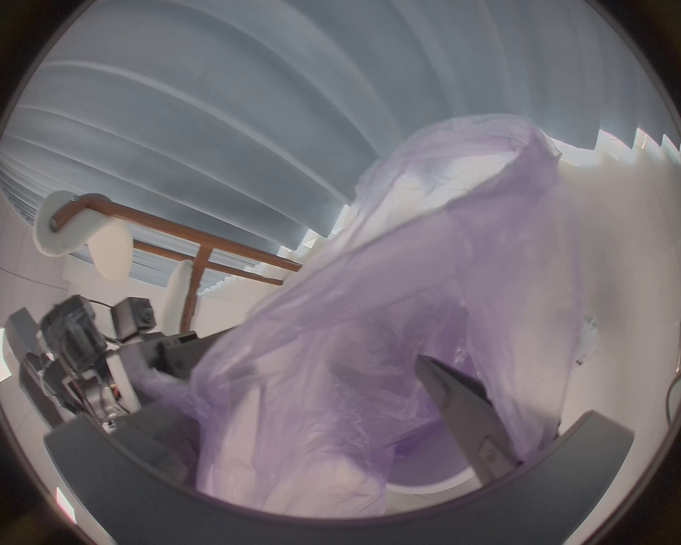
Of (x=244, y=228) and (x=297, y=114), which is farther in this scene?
(x=244, y=228)

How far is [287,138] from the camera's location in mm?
307

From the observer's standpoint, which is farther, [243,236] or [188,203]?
[243,236]

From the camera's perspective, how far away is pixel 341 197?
46.3cm

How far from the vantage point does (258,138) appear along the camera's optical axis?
0.293m

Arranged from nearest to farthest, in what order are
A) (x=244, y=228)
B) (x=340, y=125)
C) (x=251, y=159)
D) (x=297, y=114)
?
(x=297, y=114) < (x=340, y=125) < (x=251, y=159) < (x=244, y=228)

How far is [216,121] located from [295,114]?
203 mm

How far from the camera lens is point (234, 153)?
359 millimetres

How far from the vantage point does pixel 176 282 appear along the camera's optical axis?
29.6 cm

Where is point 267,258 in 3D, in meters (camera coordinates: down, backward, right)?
(-0.035, -0.429, -0.175)

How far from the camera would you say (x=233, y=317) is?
1129 millimetres

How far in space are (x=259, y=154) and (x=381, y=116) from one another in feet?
0.993

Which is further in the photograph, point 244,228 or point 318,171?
point 244,228

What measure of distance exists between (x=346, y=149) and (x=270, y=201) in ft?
0.816

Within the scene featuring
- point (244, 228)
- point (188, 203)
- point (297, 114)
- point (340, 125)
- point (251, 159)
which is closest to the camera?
point (297, 114)

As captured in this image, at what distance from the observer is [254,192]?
44.0 centimetres

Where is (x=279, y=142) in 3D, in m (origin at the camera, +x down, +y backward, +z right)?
(-0.258, -0.306, -0.119)

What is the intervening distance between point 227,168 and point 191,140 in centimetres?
11.4

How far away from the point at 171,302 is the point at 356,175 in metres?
0.496

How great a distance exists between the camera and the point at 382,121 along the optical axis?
0.329m

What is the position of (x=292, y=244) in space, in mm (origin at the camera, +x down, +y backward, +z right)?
(-121, -752, -198)

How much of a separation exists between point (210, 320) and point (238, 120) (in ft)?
6.091
